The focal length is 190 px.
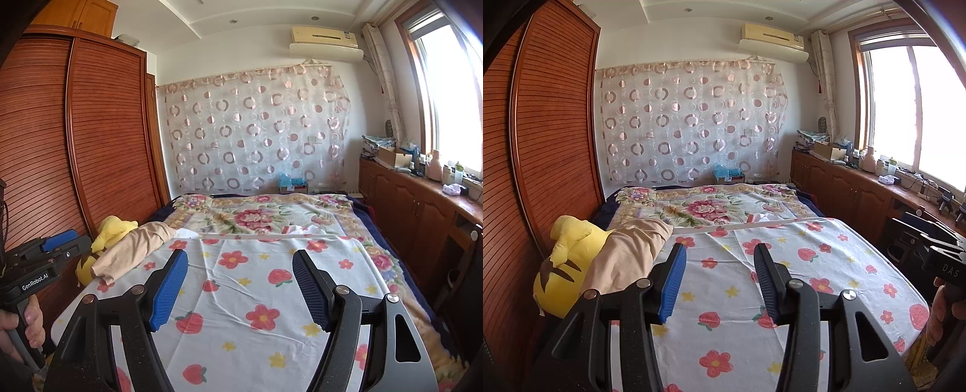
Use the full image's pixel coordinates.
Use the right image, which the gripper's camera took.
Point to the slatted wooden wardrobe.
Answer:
(549, 136)

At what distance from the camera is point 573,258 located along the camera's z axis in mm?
425

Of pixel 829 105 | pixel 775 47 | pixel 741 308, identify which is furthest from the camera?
pixel 829 105

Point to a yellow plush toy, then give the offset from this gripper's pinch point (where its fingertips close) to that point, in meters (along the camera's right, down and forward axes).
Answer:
[567,265], offset (-0.449, 0.151, 0.263)

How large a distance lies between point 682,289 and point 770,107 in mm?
2183

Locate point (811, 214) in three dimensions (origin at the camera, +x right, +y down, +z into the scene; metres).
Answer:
(0.609, 0.071, 1.128)

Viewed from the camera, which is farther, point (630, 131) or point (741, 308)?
point (630, 131)

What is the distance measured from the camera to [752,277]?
0.34 metres

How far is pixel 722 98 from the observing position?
1.84m

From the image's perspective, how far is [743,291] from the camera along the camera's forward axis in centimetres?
30.4

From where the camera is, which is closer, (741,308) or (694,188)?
(741,308)

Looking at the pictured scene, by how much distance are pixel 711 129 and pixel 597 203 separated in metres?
1.42

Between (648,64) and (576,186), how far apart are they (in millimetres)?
1585

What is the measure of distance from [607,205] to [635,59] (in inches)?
66.53

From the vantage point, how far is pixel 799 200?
4.305 feet

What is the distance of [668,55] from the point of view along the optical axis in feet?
5.04

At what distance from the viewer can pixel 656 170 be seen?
2.04m

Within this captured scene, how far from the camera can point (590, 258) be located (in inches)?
18.81

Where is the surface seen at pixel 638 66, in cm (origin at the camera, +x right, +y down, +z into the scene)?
(-90.3, -151.3, 151.7)

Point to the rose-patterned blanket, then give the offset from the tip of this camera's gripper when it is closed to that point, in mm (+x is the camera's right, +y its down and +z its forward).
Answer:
(700, 205), offset (-124, -20, 1101)
